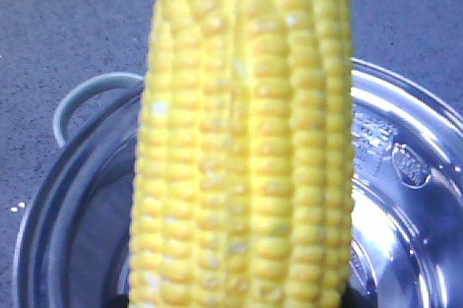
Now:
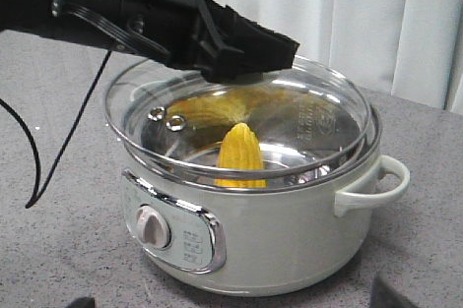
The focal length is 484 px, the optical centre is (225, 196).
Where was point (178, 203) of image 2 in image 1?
out of view
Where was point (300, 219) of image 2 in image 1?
out of view
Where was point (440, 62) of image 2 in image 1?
out of view
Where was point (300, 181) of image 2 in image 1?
out of view
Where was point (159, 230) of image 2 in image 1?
out of view
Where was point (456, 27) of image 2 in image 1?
out of view
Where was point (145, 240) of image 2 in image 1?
out of view
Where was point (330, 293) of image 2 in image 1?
out of view
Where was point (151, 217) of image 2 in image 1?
out of view
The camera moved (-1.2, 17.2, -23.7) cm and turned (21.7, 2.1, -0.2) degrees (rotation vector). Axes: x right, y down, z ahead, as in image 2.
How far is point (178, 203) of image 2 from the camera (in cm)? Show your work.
In image 1: out of view, so can't triangulate
Depth by eye ≈ 37.8 cm
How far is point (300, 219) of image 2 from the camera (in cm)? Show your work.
In image 1: out of view, so can't triangulate
Depth by eye ≈ 37.7 cm
